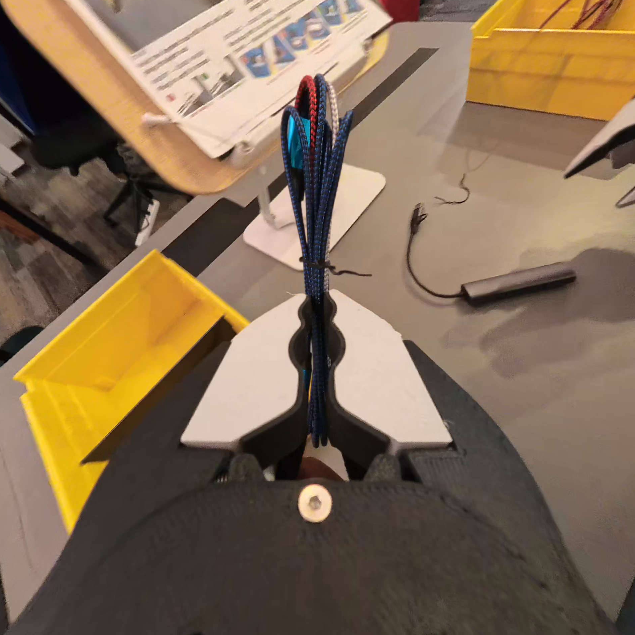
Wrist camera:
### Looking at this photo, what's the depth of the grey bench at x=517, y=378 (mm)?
280 mm

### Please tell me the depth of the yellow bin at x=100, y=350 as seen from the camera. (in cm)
35.9 cm

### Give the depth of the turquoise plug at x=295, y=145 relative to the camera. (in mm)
129 mm

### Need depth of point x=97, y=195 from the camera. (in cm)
211.2 cm

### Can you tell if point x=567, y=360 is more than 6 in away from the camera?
yes

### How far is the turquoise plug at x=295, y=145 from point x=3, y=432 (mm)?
600 mm

